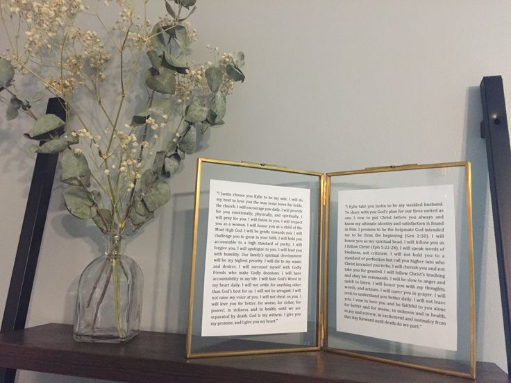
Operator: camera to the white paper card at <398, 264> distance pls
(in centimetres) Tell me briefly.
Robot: The depth is 48.1 cm.
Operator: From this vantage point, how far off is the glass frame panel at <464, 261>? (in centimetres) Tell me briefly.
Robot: It's 46.7 cm away.
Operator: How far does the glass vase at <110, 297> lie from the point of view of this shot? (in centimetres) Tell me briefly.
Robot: It's roughly 52.7 cm from the lens.
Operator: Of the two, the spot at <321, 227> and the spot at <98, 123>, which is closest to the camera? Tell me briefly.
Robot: The spot at <321, 227> sits closer.
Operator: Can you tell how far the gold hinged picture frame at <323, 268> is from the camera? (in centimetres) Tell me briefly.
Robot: I'd estimate 52.6 cm.
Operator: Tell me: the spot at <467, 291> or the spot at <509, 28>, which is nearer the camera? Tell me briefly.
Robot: Should be the spot at <467, 291>.
